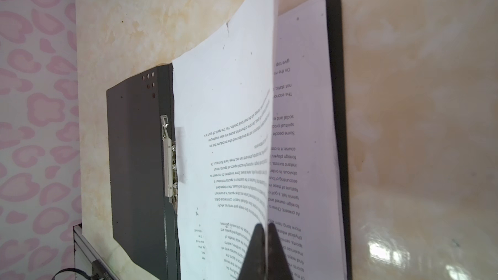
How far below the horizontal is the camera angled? 51 deg.
